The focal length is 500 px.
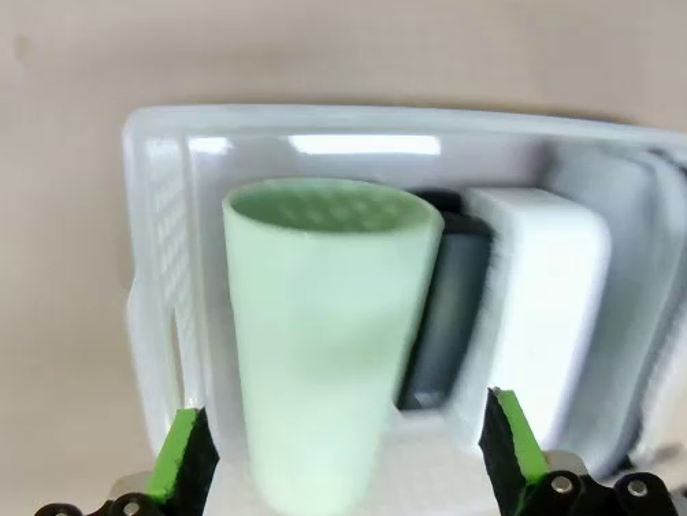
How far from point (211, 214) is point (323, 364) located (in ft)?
0.34

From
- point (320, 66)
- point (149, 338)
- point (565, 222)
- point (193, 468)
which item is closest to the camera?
point (193, 468)

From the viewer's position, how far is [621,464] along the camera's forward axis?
0.742ft

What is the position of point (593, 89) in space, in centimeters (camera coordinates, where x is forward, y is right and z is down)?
(26.1, 15.1, -10.0)

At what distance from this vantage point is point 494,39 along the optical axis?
241mm

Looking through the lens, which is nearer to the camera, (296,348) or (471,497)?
(296,348)

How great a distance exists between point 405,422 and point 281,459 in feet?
0.37

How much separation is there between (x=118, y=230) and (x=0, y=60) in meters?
0.11

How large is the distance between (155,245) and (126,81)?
98 millimetres

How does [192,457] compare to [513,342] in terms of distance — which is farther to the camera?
[513,342]

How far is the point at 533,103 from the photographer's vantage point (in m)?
0.26

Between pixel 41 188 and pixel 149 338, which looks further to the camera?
pixel 41 188

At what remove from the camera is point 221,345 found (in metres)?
0.27

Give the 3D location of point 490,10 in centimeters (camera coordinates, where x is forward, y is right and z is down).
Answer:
(23.5, 8.0, -13.2)

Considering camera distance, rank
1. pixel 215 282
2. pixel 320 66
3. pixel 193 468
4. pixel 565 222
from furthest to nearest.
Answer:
pixel 215 282
pixel 320 66
pixel 565 222
pixel 193 468

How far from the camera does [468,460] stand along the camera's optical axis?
0.924 ft

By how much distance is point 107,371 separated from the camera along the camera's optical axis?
0.26 meters

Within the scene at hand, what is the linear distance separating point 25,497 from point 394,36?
384 mm

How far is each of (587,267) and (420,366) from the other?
9.3cm

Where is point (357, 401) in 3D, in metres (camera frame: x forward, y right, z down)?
(0.199, 0.006, 0.059)

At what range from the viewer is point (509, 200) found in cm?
21.8

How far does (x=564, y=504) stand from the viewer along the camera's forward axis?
0.290 ft

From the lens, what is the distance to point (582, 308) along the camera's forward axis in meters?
0.22
